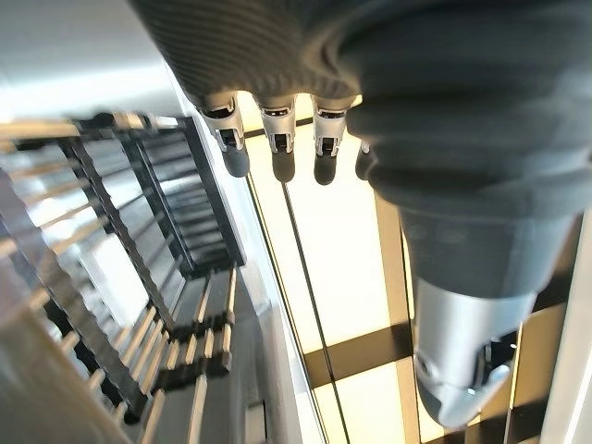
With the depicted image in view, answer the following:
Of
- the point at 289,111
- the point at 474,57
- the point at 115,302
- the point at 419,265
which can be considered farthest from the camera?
the point at 115,302

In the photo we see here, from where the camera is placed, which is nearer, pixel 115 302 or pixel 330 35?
pixel 330 35

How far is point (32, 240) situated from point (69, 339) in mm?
58

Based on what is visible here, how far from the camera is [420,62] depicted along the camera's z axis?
50mm

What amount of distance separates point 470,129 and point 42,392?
0.533ft

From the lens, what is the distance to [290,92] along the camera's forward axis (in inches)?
3.61

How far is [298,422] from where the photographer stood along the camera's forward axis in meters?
0.296

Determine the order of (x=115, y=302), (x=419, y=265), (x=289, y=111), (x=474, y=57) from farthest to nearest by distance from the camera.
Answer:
(x=115, y=302), (x=289, y=111), (x=419, y=265), (x=474, y=57)

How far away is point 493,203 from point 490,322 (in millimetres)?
28

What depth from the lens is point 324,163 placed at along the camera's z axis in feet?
0.571

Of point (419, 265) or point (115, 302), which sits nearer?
point (419, 265)

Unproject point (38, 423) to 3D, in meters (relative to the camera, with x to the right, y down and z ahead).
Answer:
(-0.099, 0.070, 0.108)

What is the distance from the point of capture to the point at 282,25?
0.203 feet

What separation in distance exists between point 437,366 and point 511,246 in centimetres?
3.8

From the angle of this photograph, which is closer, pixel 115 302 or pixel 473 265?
pixel 473 265

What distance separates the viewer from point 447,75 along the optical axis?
49mm

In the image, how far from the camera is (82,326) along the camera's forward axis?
0.571ft

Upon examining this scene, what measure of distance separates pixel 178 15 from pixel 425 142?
60 millimetres

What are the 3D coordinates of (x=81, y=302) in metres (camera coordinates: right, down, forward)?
(-0.135, 0.039, 0.178)

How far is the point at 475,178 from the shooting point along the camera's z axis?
5.4cm

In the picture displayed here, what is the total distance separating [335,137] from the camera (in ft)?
0.499

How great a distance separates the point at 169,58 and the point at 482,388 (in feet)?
0.395

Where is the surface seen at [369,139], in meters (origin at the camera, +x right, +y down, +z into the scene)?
(0.015, -0.022, 0.065)
